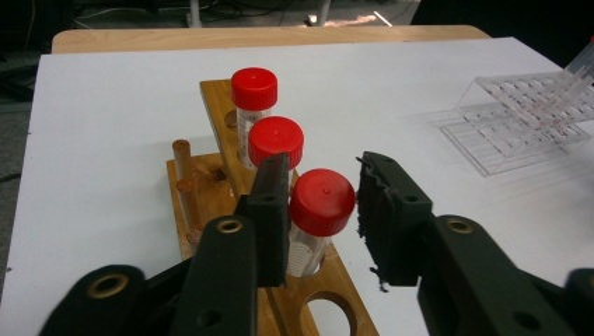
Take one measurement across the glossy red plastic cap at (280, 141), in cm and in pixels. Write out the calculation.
Real size ≈ 1.8 cm
Edge pixels: (248, 139), (302, 144)
Size in the image = √((302 - 248)² + (144 - 139)²) = 54 px
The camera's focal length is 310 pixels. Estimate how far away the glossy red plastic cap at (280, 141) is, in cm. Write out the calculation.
Depth = focal length × real size / size in the image = 310 × 1.8 / 54 = 10.3 cm
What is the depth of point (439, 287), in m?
0.065
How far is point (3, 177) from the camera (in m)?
0.898
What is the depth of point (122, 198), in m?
0.232
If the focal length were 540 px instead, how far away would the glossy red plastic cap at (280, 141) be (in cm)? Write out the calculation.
Depth = focal length × real size / size in the image = 540 × 1.8 / 54 = 18.0 cm
